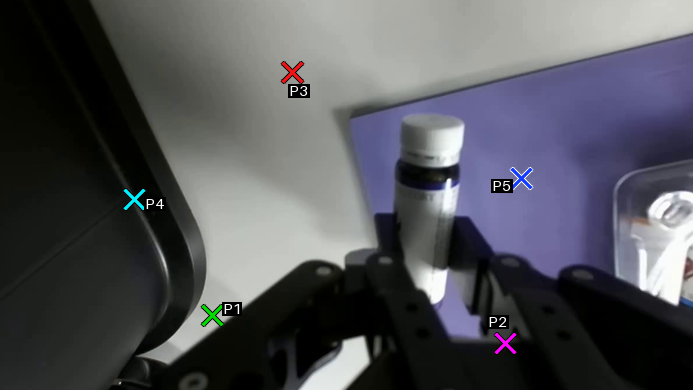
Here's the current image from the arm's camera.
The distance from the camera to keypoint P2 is 9.6cm.
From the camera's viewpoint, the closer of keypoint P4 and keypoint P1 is keypoint P4.
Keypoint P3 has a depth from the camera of 18.5cm.
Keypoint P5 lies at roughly 19.6cm from the camera.
